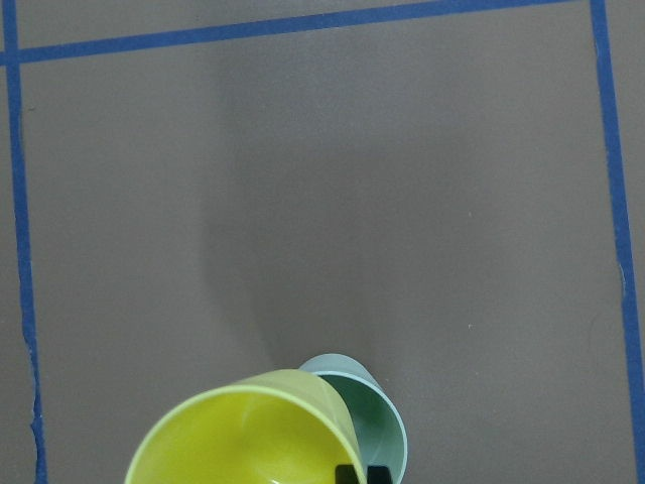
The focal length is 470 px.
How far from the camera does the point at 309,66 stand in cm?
31.7

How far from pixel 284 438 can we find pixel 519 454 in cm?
18.5

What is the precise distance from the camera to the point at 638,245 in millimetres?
306

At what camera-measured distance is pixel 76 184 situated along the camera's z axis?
0.323 metres

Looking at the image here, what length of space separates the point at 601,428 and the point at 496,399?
7.1cm

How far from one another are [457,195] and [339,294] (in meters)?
0.104

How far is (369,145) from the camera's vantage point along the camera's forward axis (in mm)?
315

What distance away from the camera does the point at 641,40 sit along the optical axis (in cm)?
30.8

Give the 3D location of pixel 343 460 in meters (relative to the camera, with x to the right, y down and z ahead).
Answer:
(0.009, 0.093, 0.196)

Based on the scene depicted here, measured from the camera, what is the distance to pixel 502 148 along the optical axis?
1.019ft

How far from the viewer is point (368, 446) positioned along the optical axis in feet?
0.972

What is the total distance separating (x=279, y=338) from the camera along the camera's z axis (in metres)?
0.315

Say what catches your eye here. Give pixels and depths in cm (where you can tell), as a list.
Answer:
- yellow cup (238, 438): 20.1 cm
- green cup (381, 421)

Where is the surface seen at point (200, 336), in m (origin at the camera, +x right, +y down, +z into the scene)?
(-0.084, 0.066, 0.318)

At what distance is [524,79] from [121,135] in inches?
10.91
